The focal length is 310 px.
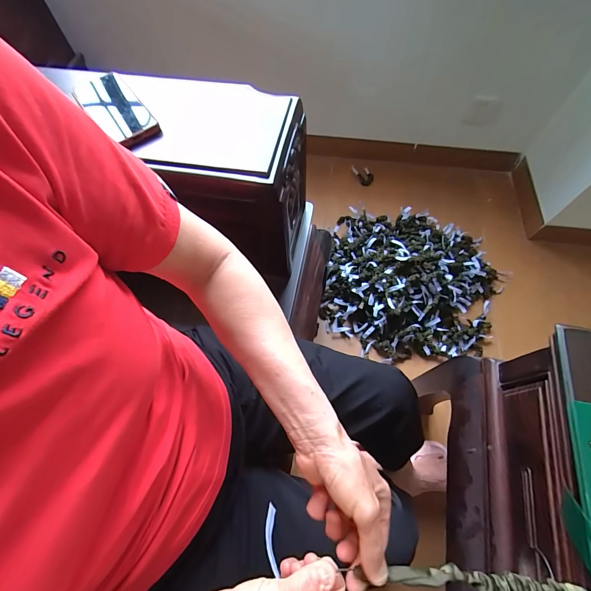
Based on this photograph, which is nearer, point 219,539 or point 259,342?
point 259,342

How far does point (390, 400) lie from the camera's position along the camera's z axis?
470mm

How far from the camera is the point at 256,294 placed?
0.312m

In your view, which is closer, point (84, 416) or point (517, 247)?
point (84, 416)

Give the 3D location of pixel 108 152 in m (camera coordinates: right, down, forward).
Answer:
(-0.118, -0.090, 0.196)

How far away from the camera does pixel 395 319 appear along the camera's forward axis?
97.1cm

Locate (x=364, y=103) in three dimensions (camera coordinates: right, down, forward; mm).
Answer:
(228, -638, 1035)

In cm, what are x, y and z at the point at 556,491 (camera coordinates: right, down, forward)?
(30.0, 22.5, 35.6)

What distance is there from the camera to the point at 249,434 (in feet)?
1.419

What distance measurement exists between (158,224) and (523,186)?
4.322 ft

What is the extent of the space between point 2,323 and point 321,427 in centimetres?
23.3

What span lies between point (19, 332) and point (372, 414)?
0.438 meters

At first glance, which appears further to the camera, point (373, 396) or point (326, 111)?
point (326, 111)

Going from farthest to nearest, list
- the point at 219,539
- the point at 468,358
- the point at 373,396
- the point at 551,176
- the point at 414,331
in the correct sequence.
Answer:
the point at 551,176
the point at 414,331
the point at 468,358
the point at 373,396
the point at 219,539

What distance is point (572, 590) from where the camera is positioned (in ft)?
0.888

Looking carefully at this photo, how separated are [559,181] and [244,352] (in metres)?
1.228

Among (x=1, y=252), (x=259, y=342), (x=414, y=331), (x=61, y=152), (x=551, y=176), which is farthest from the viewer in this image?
(x=551, y=176)

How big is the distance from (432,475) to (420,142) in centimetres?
110.6

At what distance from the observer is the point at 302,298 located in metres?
0.723

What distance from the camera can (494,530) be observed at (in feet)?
1.396

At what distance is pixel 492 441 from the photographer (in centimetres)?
47.4

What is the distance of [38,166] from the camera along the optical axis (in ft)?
0.500

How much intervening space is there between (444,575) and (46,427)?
1.071 feet
